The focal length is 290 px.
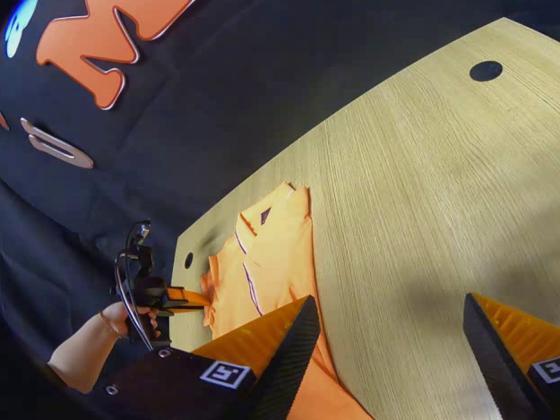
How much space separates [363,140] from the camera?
0.44 m

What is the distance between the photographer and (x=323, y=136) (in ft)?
1.77

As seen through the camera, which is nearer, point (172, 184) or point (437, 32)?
point (437, 32)

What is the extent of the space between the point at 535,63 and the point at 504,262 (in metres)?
0.32

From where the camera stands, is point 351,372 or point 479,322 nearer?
point 479,322

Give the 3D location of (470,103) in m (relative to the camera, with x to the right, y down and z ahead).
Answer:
(0.243, -0.161, 0.292)

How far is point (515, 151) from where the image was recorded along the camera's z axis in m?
0.22

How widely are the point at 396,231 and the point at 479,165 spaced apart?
0.430ft

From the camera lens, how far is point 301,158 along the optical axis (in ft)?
1.84

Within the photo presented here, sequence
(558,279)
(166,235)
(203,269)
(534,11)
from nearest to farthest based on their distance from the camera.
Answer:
(558,279) → (534,11) → (203,269) → (166,235)

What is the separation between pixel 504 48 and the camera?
0.27 metres

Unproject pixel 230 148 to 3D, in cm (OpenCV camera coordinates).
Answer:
(-11.6, -15.0, 62.9)

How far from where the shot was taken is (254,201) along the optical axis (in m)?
0.64

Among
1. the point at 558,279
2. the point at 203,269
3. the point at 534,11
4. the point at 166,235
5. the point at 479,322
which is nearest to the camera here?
the point at 479,322

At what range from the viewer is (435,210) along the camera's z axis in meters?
0.28

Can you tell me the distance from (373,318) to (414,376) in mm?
89

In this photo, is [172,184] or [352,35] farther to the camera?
[172,184]

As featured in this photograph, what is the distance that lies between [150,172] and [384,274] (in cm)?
64.2

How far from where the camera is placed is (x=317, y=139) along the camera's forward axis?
1.794 ft

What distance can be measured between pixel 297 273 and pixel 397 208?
18.2cm

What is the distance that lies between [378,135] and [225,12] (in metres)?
0.34

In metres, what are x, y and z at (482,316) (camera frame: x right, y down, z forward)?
(0.085, 0.059, 0.098)

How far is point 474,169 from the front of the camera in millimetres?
257
